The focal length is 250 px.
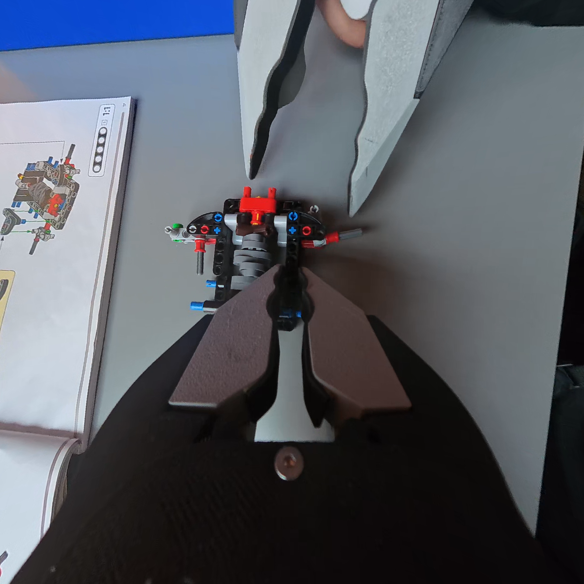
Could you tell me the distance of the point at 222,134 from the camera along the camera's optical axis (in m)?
0.19

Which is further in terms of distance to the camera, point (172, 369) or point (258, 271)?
point (258, 271)

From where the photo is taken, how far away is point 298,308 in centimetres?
15.0

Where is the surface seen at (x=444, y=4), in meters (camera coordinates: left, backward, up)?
(-0.058, -0.094, 0.110)

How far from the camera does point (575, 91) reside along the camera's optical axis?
0.16m

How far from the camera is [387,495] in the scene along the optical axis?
0.149ft

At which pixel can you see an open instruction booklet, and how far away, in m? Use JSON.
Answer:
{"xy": [53, 252], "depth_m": 0.189}

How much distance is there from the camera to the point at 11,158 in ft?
0.68

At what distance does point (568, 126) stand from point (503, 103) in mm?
43

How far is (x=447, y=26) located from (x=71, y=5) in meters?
0.27

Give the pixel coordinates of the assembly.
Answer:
[300,196]

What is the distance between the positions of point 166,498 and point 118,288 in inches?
7.22

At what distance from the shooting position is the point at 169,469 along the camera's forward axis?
0.05 meters

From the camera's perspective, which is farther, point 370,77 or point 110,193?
point 110,193

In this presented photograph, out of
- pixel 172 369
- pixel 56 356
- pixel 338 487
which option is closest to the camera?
pixel 338 487

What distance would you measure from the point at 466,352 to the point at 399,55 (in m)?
0.16

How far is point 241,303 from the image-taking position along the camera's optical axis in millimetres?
102

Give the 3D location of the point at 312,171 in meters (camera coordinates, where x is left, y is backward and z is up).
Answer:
(-0.015, -0.179, 0.088)

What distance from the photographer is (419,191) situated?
16.8 cm
